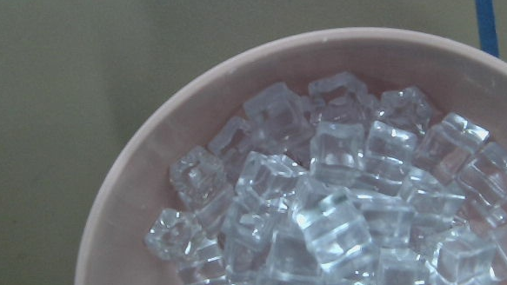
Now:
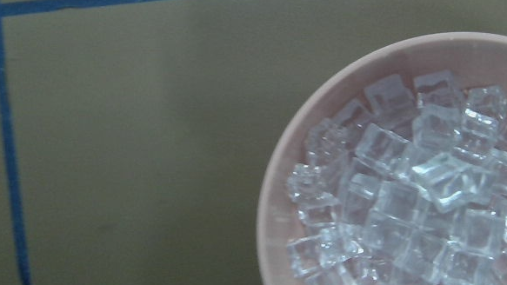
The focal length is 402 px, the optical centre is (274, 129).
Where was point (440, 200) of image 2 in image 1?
[334, 259]
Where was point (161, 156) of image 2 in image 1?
[16, 198]
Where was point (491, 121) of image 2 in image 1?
[408, 135]
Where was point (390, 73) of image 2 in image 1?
[270, 82]
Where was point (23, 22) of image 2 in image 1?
out of view
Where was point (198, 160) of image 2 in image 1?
[64, 199]
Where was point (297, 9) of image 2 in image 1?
out of view
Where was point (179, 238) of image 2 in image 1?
out of view
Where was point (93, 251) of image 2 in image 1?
out of view
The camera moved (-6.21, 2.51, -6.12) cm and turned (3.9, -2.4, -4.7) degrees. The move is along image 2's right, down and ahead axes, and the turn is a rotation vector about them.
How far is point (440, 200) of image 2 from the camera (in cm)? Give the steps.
Match in image 1: (334, 259)
Lens distortion: small
Without the rotation = (334, 259) rotated by (-3.9, 2.4, 4.7) degrees = (341, 296)
Shift in x = 341 - 440 = -99 px
Pixels from centre = 341 - 274 = 67 px
Depth = (focal length * move right - pixels from centre * move ahead) / shift = (402 * (-6.21) - 67 * (-6.12)) / (-99) = (-2496.42 - (-410.04)) / (-99) = -2086.38 / (-99) = 21.1 cm
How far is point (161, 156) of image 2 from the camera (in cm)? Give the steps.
Match in image 1: (16, 198)
Lens distortion: small
Without the rotation = (16, 198) rotated by (-3.9, 2.4, 4.7) degrees = (30, 204)
Shift in x = 30 - 161 = -131 px
Pixels from centre = 30 - 274 = -244 px
Depth = (focal length * move right - pixels from centre * move ahead) / shift = (402 * (-6.21) - (-244) * (-6.12)) / (-131) = (-2496.42 - 1493.28) / (-131) = -3989.7 / (-131) = 30.5 cm
